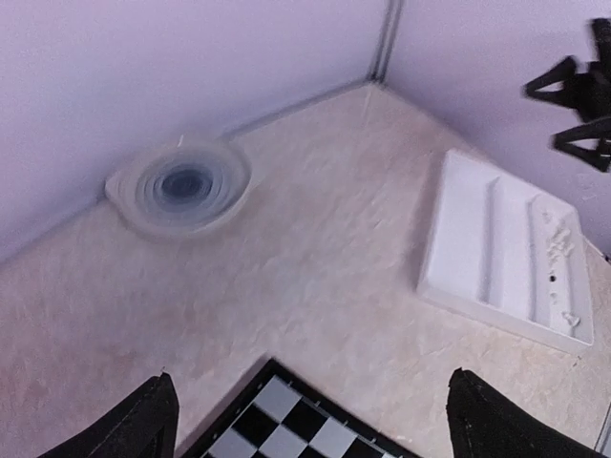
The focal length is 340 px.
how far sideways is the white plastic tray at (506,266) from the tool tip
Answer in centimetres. right by 28.1
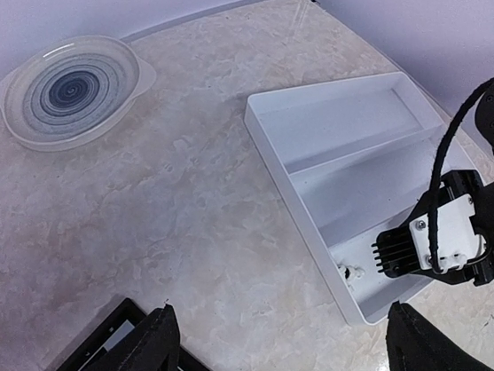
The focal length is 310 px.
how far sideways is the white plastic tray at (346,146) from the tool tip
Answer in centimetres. right by 8.5
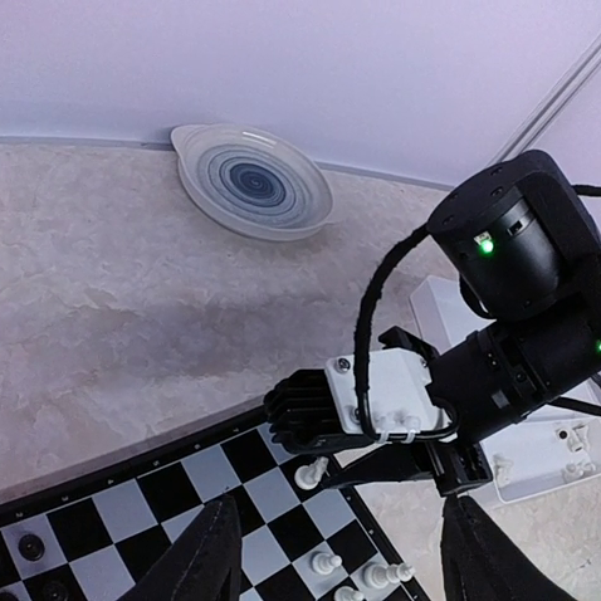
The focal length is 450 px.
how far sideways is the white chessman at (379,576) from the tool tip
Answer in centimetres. right by 3.1
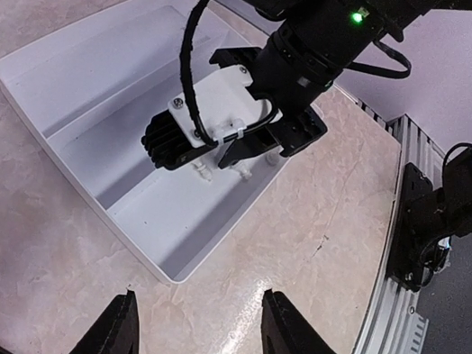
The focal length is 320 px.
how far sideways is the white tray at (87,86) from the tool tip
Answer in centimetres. left by 11.4
